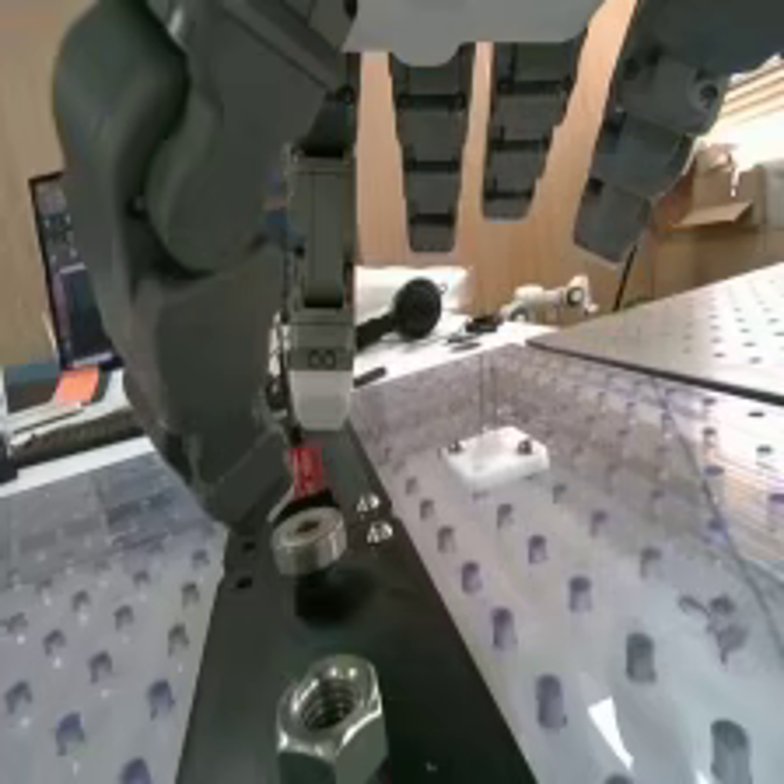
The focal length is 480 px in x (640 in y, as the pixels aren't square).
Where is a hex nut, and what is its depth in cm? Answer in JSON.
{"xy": [334, 740], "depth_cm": 7.8}
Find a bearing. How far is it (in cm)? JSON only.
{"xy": [309, 547], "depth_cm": 14.2}
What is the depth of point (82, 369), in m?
0.970
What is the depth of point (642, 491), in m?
0.176
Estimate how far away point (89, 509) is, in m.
0.301
